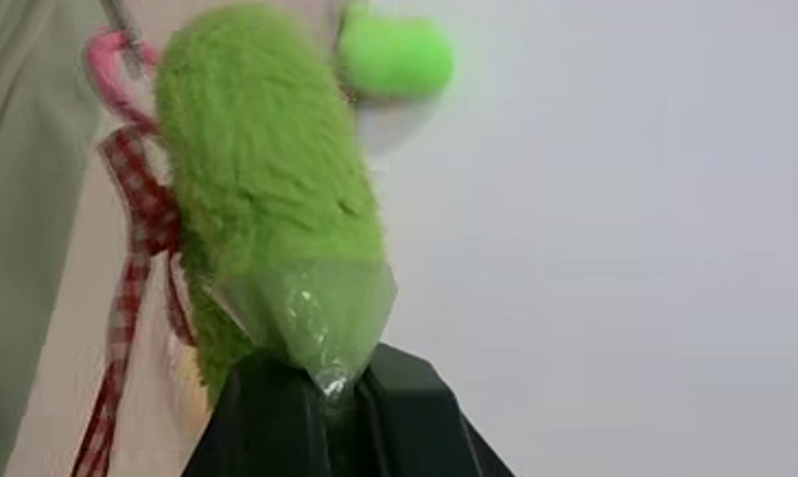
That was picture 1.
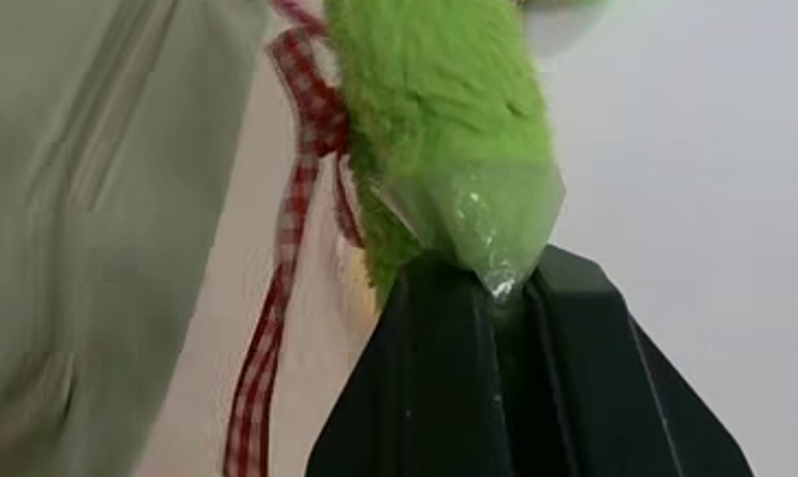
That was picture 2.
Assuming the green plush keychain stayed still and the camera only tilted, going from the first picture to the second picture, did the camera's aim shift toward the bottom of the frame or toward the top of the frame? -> toward the bottom of the frame
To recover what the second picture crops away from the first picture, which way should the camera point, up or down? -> up
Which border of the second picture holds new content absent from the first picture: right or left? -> left
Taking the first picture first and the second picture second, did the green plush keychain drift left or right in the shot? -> right
